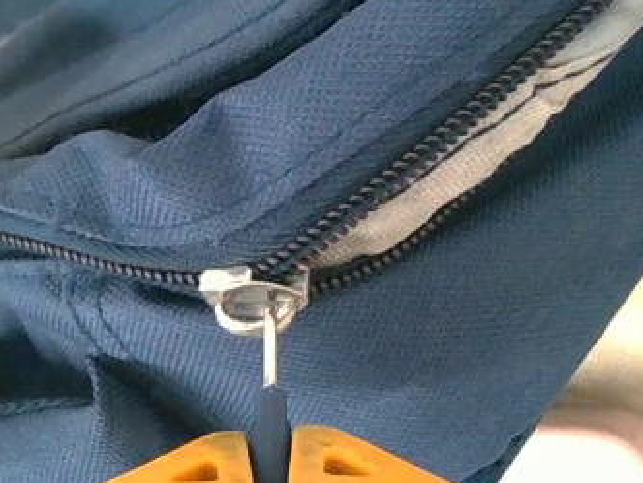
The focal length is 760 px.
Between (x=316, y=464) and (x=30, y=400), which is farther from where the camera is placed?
(x=30, y=400)

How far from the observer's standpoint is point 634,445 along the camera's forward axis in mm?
216

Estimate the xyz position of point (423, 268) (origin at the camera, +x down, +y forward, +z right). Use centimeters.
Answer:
(0.4, 12.6, 1.6)

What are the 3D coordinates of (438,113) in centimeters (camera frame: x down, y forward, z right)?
(-1.7, 10.2, 1.6)

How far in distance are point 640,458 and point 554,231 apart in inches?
4.23

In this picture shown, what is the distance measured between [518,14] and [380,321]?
5.3 cm

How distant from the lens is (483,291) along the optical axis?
5.22 inches

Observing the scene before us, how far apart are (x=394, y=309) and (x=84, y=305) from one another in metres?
0.051

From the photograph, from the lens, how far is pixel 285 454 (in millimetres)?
85

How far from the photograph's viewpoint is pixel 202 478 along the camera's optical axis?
82 millimetres

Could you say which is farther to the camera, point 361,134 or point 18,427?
point 18,427

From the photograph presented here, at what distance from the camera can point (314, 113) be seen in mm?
97

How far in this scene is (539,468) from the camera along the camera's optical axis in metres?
0.228

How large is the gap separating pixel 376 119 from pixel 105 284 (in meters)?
0.055

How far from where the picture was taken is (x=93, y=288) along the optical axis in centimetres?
12.3

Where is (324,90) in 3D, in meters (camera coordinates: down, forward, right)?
(-0.020, 0.097, 0.000)

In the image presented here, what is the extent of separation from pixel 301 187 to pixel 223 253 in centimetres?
1.7

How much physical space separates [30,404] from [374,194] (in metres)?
0.087

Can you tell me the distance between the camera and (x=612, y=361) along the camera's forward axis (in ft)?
0.740

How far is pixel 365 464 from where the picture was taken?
83 mm
